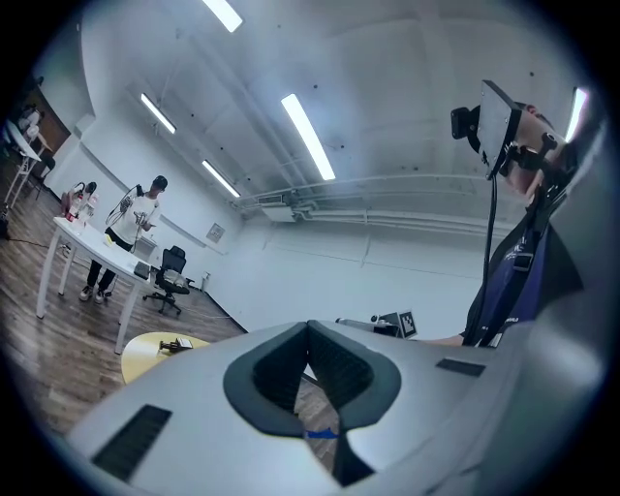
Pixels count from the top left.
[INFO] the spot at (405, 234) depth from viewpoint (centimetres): 311.7
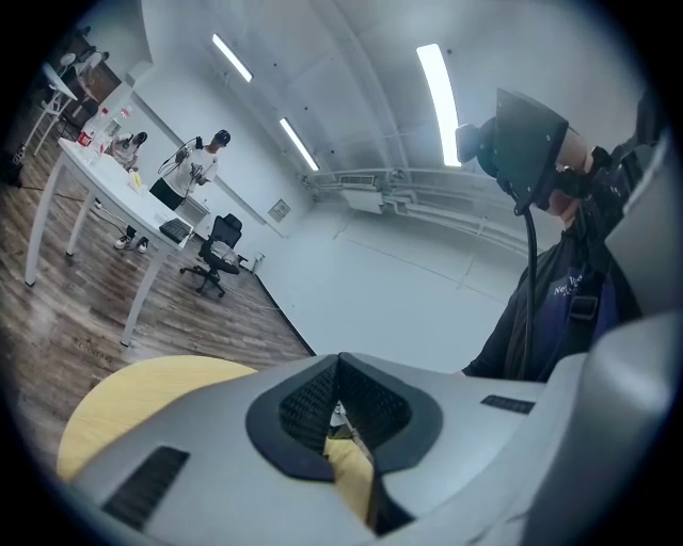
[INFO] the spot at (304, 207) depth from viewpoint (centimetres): 598.4
